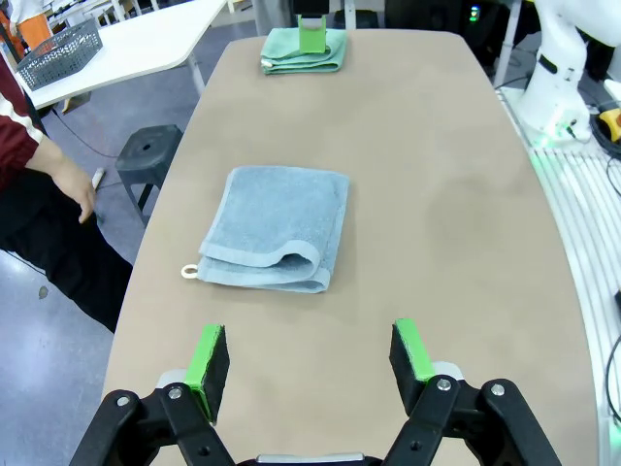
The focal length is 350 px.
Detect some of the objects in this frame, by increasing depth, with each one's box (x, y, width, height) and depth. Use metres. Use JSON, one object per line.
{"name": "blue towel", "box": [198, 166, 151, 127], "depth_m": 0.452}
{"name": "green towel", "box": [261, 28, 85, 47], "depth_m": 0.675}
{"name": "white table", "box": [17, 0, 210, 109], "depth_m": 0.920}
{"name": "gray plastic basket", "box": [17, 19, 85, 71], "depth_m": 0.976}
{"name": "gray plastic stool", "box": [115, 125, 67, 100], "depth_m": 1.297}

